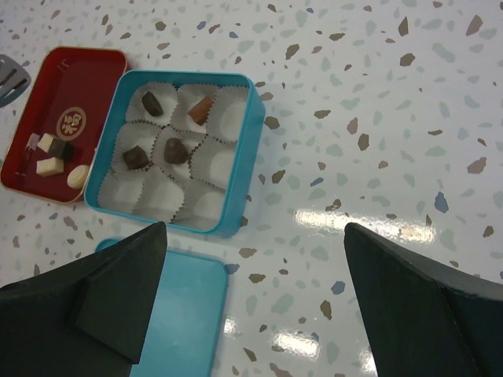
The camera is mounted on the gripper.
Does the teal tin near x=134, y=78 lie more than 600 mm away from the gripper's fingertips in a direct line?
No.
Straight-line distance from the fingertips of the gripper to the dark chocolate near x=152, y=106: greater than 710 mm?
No.
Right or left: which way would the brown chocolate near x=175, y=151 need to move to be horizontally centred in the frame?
Right.
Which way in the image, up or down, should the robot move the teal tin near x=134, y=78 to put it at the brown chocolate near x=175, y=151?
Down.
